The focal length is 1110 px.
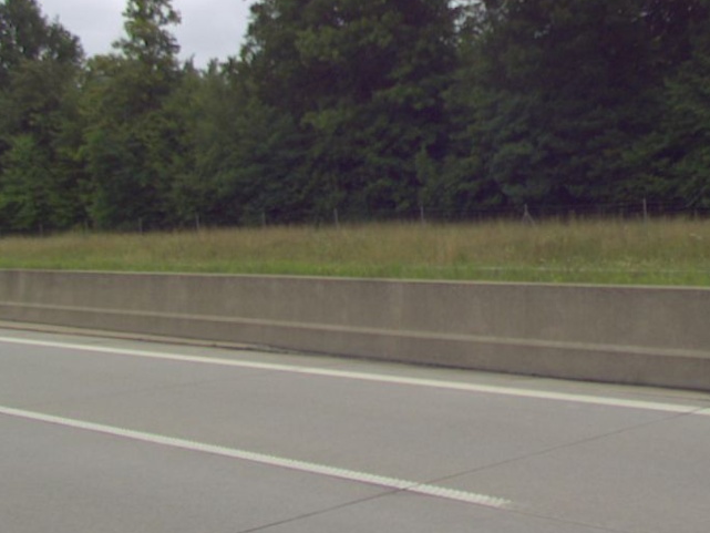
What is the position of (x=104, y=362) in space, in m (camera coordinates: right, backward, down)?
(-3.07, -13.87, 1.15)

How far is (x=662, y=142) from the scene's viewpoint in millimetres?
50469

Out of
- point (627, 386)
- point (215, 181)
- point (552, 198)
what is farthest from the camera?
point (215, 181)

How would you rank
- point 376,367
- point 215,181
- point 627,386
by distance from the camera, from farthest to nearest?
point 215,181 → point 376,367 → point 627,386

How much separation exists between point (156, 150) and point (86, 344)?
209 ft

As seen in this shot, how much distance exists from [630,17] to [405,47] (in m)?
17.3

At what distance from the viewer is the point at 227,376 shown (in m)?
12.2

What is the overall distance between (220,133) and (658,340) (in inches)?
2547

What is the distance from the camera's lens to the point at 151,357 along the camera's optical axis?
1455 cm

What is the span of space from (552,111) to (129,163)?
35208mm

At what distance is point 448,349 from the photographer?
1293cm

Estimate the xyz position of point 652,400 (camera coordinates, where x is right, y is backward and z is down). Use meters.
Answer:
(2.66, -9.77, 1.16)

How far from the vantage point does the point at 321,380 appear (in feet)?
39.2

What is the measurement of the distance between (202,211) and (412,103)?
60.0 feet

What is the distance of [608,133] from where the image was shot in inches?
2036

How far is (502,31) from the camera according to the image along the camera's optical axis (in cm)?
5301

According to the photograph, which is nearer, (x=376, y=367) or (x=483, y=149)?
(x=376, y=367)

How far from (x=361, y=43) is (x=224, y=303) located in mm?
51249

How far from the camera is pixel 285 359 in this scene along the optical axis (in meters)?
14.0

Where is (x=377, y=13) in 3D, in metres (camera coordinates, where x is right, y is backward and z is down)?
(1.31, -61.79, -13.80)

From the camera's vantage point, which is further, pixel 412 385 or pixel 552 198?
pixel 552 198

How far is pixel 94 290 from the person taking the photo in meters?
19.0
